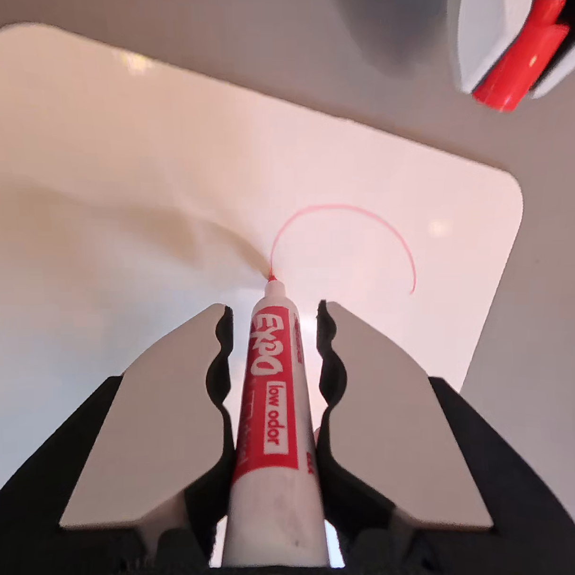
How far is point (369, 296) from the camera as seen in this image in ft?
0.601

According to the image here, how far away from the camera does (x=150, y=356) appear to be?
0.321 feet

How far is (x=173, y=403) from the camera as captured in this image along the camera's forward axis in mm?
82

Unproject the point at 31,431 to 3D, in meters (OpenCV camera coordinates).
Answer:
(-0.102, 0.057, 0.141)

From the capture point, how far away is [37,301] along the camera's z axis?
134mm

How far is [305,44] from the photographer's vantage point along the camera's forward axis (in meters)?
0.151

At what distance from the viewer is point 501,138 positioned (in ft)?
0.625

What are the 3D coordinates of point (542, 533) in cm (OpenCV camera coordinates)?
(4.1, 4.0, 5.8)

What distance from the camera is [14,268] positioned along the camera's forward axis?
13.0 centimetres

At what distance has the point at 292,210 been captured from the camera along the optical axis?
161 millimetres

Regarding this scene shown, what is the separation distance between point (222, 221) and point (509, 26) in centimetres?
10.5

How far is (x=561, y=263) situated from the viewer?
0.735ft

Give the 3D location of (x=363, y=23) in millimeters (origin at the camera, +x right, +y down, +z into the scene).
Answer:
(27, -96, 157)
